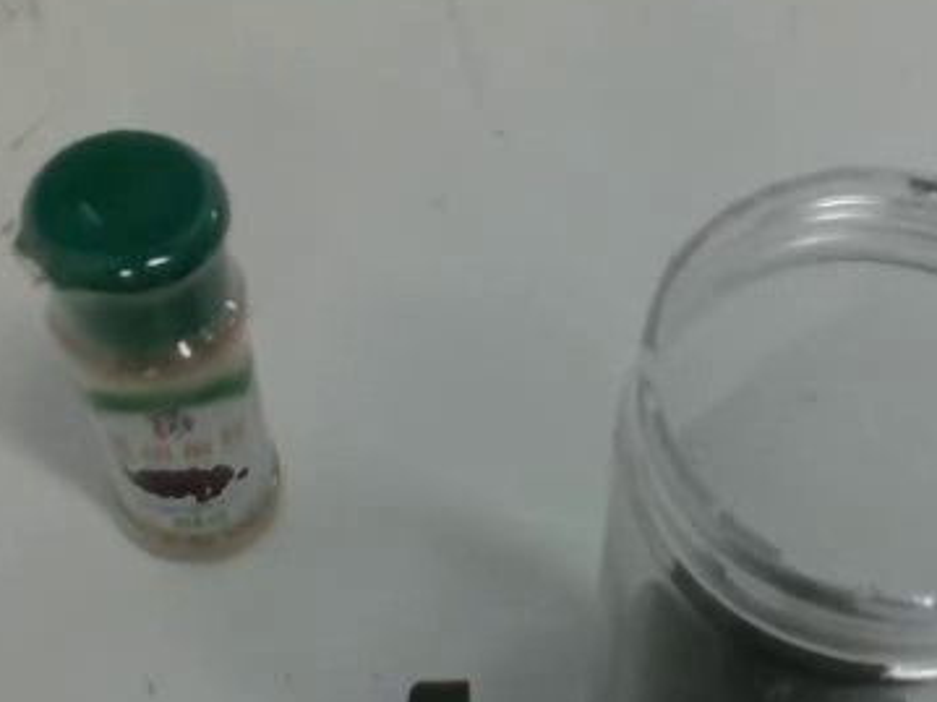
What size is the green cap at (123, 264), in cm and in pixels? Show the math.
Real size ~ 4.0 cm
Endpoints: (119, 131), (126, 350)
Size in the image = sqrt((126 - 119)**2 + (350 - 131)**2) = 219 px
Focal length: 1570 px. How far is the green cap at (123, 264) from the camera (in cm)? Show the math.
Depth = focal length * real size / size in the image = 1570 * 4.0 / 219 = 28.7 cm
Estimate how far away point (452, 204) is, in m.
0.419
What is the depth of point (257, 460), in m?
0.351
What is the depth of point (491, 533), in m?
0.372
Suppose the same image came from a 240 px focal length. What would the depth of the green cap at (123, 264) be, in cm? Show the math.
Depth = focal length * real size / size in the image = 240 * 4.0 / 219 = 4.4 cm
